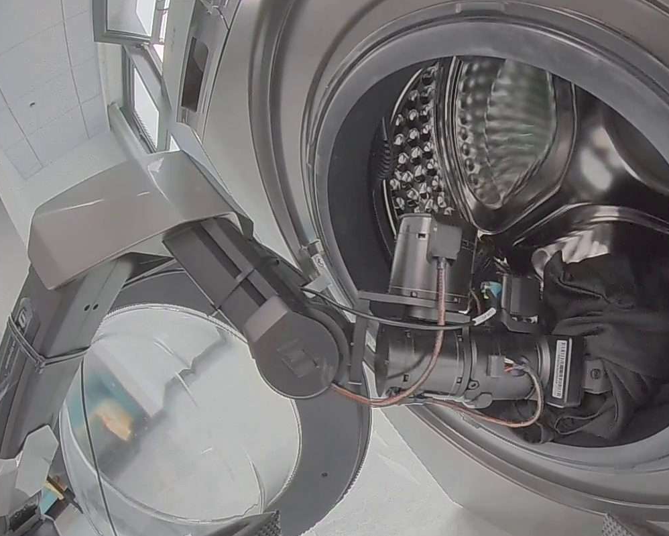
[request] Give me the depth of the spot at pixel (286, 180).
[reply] around 32.7 centimetres
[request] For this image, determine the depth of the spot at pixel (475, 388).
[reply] around 21.2 centimetres
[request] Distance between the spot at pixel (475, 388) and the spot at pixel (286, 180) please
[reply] around 24.1 centimetres
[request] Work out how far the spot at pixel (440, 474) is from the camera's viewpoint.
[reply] around 47.3 centimetres
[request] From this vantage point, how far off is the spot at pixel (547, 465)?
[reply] around 24.7 centimetres
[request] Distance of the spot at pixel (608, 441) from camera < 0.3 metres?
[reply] yes
